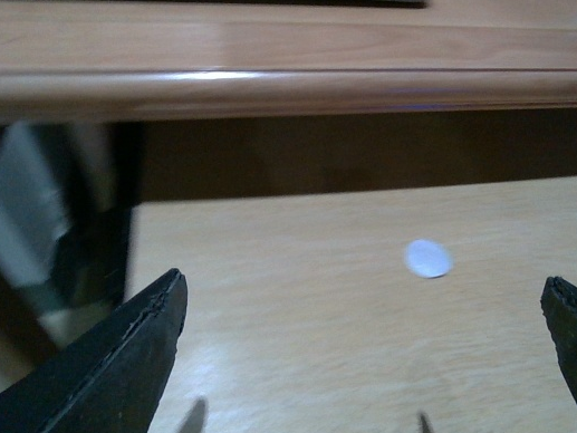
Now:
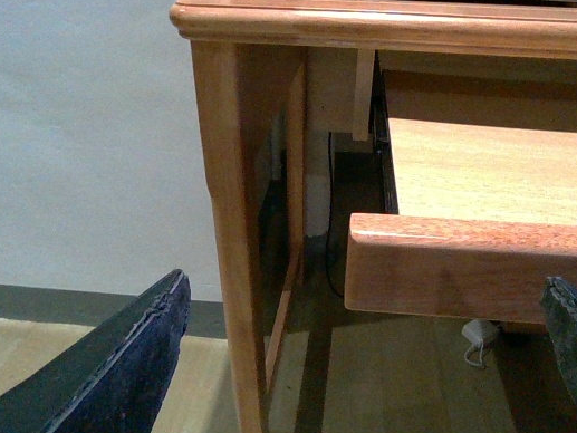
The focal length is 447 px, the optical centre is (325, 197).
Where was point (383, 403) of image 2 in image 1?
hidden
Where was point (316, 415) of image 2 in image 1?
hidden
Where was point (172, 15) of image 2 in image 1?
out of view
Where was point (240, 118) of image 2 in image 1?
out of view
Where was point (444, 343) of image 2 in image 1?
hidden
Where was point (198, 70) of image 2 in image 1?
out of view
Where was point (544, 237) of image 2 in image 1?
out of view
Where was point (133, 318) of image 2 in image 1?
on the gripper
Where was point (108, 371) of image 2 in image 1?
on the gripper
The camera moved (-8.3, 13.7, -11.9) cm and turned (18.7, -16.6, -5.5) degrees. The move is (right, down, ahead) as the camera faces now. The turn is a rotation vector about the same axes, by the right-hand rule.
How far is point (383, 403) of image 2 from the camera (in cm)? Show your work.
In image 1: hidden, so can't triangulate
Depth by eye ≈ 84.7 cm
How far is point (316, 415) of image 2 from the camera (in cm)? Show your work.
In image 1: hidden, so can't triangulate
Depth by eye ≈ 82.3 cm
